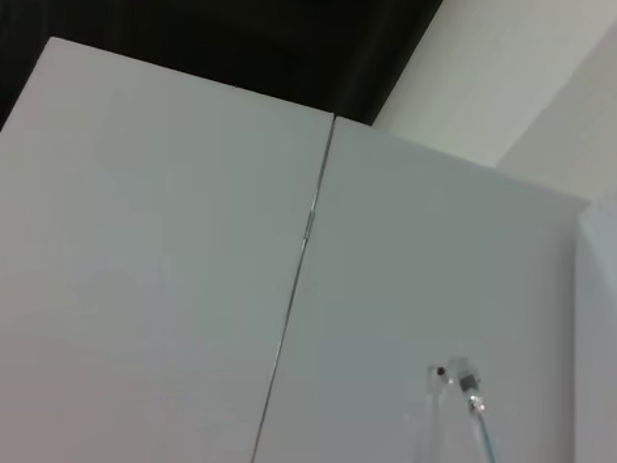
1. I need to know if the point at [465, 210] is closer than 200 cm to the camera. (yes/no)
yes
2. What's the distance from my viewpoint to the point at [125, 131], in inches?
39.3 in
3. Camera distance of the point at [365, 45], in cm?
308.9 cm
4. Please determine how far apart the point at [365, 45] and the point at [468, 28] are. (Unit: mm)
776 mm
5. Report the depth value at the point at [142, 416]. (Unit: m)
0.832 m
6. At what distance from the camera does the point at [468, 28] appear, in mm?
2365 mm
